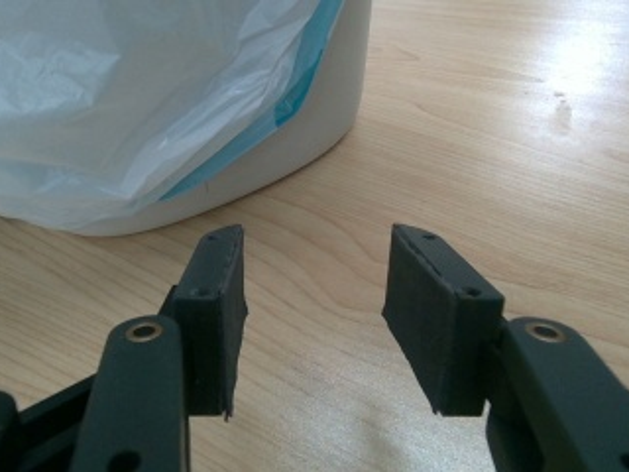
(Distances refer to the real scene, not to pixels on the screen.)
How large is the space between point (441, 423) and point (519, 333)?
0.077 m

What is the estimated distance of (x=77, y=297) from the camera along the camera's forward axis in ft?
0.544

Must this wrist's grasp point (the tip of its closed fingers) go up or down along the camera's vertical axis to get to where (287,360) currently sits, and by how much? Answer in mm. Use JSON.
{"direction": "down", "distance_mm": 37}

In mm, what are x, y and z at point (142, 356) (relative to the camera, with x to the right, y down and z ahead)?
(-26, 18, 62)

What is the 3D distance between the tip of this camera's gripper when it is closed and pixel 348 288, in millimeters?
57

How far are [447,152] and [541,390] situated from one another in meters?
0.172

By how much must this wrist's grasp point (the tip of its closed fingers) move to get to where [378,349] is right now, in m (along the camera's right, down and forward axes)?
(0.022, 0.033, 0.038)

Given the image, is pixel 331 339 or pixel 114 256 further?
pixel 114 256

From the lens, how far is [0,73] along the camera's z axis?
3.76 inches

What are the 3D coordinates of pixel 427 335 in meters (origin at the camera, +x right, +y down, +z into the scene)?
(0.022, 0.019, 0.085)

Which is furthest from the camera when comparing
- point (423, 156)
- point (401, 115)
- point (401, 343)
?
point (401, 115)

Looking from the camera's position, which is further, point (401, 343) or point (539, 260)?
point (539, 260)

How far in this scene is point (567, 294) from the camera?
0.163 meters

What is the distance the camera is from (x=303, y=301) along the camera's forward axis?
0.536 ft

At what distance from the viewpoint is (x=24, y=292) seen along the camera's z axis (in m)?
0.167

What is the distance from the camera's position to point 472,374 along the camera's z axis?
78 millimetres

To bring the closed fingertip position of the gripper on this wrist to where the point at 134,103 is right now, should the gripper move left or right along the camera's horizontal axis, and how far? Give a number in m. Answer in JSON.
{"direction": "left", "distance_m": 0.049}

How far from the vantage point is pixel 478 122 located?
229 millimetres

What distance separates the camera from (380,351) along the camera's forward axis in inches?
5.91

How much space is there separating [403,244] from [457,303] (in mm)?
25

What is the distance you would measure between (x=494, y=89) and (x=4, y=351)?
0.270 meters

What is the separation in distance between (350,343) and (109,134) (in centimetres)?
10.3

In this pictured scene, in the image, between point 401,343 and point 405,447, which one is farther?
point 405,447

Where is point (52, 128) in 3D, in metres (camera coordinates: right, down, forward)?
(-0.067, -0.028, 0.104)

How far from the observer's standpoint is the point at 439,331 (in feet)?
0.263

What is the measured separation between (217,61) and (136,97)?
25 millimetres

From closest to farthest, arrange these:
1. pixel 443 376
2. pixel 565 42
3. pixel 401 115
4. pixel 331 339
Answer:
pixel 443 376
pixel 331 339
pixel 401 115
pixel 565 42
